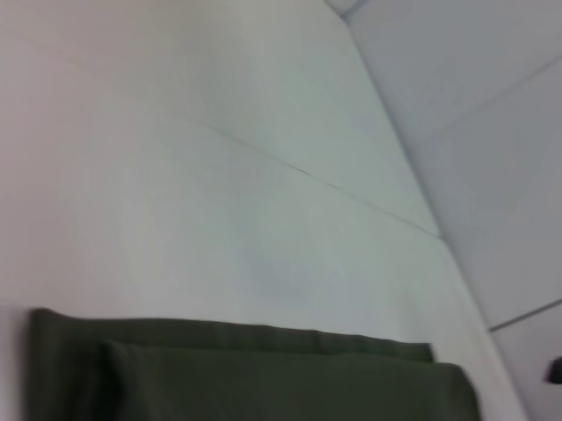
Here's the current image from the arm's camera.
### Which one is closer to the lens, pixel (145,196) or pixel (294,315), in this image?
pixel (145,196)

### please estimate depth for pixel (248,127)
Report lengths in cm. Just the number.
56.4

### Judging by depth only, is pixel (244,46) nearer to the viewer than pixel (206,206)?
no

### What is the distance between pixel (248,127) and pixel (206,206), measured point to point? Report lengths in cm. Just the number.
15.9

